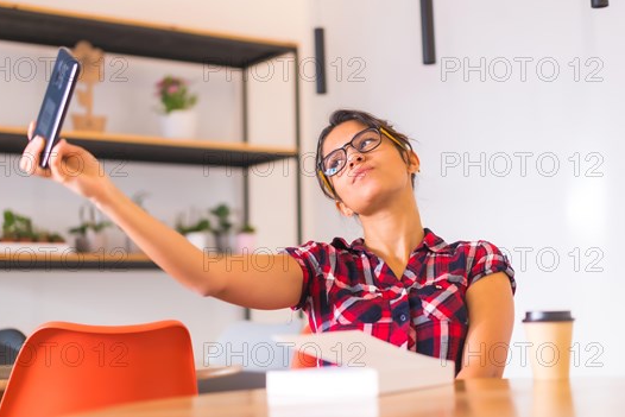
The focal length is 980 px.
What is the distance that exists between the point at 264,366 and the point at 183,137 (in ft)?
4.61

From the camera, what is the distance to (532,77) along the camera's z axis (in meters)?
3.82

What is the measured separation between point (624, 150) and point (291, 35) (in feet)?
7.41

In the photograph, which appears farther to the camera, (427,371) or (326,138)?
(326,138)

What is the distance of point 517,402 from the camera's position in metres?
1.04

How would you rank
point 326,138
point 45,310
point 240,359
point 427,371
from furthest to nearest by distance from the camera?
point 45,310 → point 240,359 → point 326,138 → point 427,371

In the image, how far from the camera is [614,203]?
3473 millimetres

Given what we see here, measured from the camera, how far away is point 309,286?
1.94 m

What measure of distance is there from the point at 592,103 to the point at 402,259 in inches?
73.1

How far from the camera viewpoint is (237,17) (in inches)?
200

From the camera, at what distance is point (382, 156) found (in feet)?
6.57

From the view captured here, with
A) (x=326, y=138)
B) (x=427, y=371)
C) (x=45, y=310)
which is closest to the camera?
(x=427, y=371)

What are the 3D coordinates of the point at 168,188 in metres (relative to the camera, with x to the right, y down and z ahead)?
(-0.70, -0.10, 4.79)

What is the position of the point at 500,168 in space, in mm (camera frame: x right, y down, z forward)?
(758, -162, 3944)

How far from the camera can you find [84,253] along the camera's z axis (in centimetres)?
426

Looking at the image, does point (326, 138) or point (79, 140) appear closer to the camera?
point (326, 138)

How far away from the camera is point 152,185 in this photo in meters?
4.75

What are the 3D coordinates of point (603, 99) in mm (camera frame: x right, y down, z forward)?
(1051, -395, 3541)

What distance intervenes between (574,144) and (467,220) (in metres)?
0.62

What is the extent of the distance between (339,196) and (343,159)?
0.09m

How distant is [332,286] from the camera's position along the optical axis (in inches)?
75.9

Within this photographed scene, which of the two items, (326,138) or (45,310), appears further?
(45,310)

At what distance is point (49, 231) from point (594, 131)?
94.6 inches
